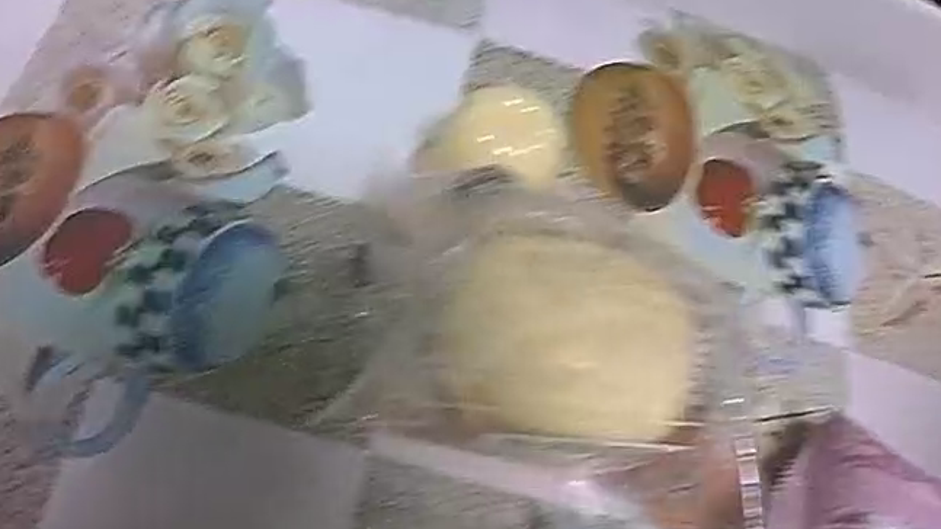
1. What's the actual width across the yellow bun @ (562,336)? Tell me briefly.
Roughly 5.1 cm.
2. At what distance from the camera does the yellow bun @ (562,336) appear? Tell me briefly.
16.6 cm or so.
